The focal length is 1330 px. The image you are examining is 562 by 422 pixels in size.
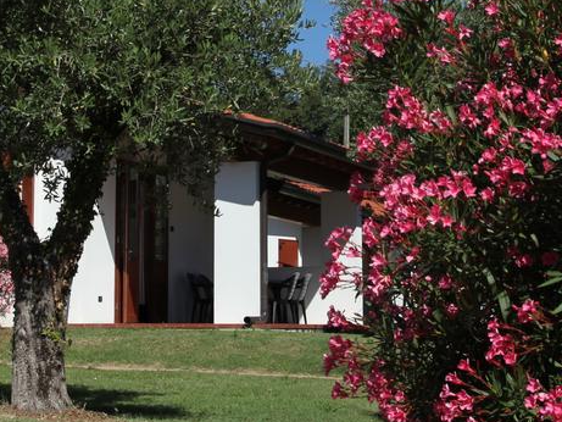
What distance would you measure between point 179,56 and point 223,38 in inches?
13.2

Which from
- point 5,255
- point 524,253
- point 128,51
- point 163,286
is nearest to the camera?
point 524,253

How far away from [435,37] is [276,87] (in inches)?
171

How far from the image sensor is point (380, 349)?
561 cm

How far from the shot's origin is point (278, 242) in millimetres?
26520

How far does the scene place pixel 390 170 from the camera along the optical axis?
559 centimetres

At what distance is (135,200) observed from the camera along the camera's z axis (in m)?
22.7

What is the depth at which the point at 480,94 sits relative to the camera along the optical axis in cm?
504

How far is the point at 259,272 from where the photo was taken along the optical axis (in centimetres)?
2147

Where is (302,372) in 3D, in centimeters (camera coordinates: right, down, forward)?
(26, 192, 1613)

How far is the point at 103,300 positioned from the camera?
69.8ft

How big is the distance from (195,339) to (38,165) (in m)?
9.09

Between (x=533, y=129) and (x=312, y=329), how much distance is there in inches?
619

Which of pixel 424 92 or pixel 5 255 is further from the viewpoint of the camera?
pixel 5 255

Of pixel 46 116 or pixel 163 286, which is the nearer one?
pixel 46 116

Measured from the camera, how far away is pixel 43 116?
28.6ft

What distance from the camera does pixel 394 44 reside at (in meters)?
5.56

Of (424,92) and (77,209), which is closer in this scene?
(424,92)

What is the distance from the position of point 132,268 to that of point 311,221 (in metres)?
8.71

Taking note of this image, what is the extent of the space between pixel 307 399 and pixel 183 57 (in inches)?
190

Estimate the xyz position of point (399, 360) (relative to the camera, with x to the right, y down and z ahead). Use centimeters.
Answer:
(48, 61, 551)

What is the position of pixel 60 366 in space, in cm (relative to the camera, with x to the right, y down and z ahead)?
(-169, 118, 1033)

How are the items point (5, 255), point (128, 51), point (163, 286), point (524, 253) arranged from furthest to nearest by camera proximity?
point (163, 286), point (5, 255), point (128, 51), point (524, 253)
